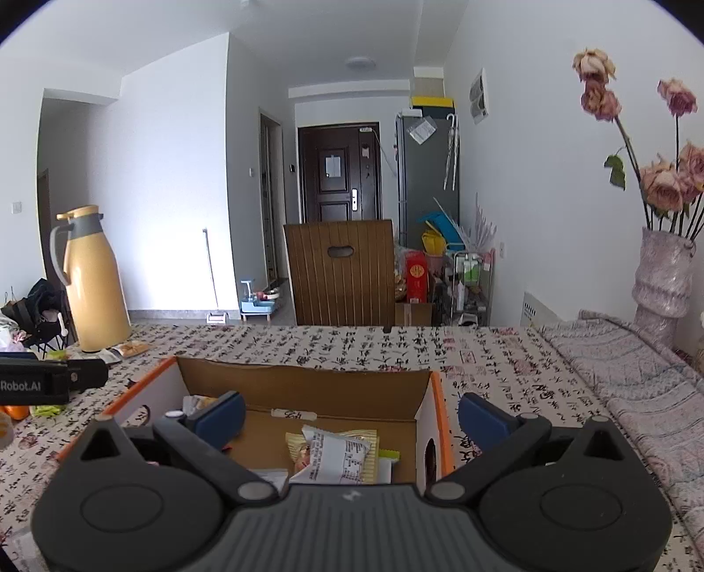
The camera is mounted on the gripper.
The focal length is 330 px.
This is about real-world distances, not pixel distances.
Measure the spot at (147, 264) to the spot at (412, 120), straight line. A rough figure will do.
approximately 9 feet

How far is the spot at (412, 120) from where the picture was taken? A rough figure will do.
approximately 8 feet

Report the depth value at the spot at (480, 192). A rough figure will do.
approximately 7 feet

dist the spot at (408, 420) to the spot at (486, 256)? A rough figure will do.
approximately 6 feet

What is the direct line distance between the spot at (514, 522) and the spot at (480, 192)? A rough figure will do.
approximately 8 feet

